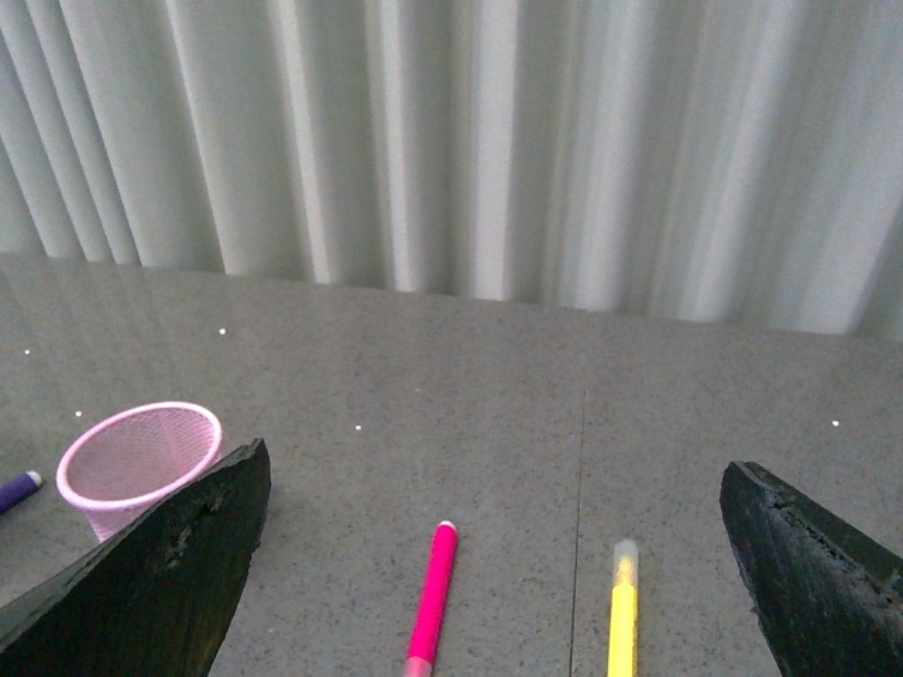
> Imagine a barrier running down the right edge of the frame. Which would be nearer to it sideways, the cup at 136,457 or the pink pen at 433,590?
The pink pen.
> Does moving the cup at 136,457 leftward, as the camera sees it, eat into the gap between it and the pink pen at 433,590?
No.
